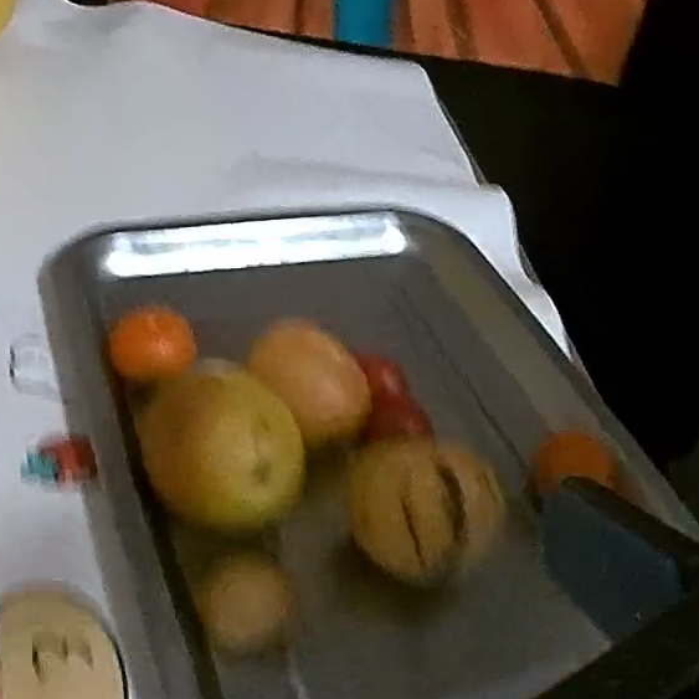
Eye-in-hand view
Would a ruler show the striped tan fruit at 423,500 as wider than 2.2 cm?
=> Yes.
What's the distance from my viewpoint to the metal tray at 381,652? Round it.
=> 28 cm.
